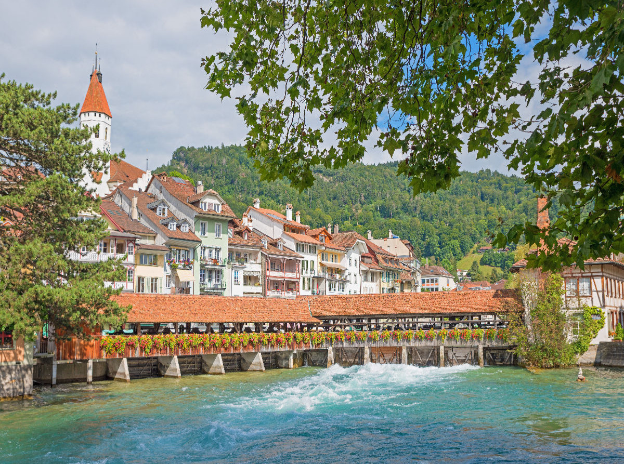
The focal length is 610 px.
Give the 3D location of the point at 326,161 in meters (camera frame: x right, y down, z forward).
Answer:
(0.17, -0.85, 7.31)

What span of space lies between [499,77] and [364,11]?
6.67 ft

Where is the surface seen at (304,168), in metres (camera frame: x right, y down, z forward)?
(-0.09, -0.79, 7.52)

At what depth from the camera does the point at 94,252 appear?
41.6m

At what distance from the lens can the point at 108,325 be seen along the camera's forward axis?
32781 millimetres

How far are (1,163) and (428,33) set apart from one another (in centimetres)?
2064

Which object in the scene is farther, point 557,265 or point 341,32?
point 341,32

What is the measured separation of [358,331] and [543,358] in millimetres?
12011

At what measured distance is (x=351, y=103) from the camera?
7250 millimetres

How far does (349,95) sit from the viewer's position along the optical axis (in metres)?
7.23

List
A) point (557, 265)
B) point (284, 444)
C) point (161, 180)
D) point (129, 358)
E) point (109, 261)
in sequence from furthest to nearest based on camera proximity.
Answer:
point (161, 180) → point (129, 358) → point (109, 261) → point (284, 444) → point (557, 265)

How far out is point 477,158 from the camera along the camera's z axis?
599 centimetres

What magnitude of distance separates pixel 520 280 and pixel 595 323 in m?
4.95

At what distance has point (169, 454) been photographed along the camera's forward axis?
52.3ft

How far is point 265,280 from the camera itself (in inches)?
2194

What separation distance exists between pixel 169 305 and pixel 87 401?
11.6 metres

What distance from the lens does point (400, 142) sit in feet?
21.5

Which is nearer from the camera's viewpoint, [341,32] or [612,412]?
[341,32]

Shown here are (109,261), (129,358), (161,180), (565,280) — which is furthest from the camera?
(161,180)

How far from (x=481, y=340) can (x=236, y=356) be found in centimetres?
1516

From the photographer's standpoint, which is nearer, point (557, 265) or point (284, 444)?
point (557, 265)

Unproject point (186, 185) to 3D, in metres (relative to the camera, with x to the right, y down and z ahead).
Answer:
(-12.24, -4.51, 59.31)

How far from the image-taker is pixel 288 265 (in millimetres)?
59469
